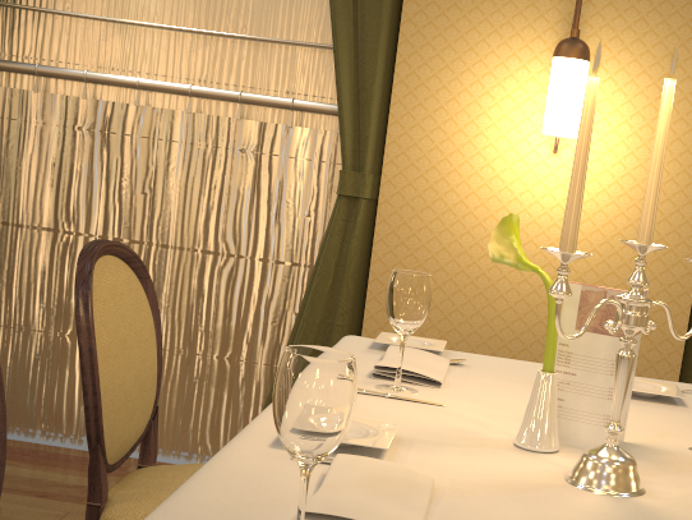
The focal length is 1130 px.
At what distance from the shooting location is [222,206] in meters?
4.08

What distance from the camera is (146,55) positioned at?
413cm

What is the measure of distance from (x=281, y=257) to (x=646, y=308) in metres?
2.54

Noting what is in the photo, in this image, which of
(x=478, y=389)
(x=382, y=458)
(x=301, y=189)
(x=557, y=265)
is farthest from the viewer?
(x=301, y=189)

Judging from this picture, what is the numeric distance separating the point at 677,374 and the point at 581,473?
2.22m

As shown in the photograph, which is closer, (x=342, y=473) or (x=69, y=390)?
(x=342, y=473)

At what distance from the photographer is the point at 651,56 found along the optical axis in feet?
12.0

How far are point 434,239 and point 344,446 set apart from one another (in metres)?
2.15

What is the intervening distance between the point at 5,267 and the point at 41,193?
302 millimetres

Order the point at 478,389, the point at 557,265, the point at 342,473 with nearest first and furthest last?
the point at 342,473 < the point at 478,389 < the point at 557,265

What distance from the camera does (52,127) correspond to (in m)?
4.17

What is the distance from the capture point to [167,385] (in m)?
4.16

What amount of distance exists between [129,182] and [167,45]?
1.64 ft

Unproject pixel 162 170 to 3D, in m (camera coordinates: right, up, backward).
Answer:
(-0.64, 0.31, -4.11)

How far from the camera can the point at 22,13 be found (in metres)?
4.19

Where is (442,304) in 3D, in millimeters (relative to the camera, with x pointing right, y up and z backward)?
(325, -151, -3809)

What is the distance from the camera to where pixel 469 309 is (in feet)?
12.5

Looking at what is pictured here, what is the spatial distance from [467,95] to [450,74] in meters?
0.09

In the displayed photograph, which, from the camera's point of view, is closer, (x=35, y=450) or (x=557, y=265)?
(x=557, y=265)

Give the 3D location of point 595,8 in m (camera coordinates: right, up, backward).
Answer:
(0.81, 0.81, -3.66)

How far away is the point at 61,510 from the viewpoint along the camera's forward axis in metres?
3.50

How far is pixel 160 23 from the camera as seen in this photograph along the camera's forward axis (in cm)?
412
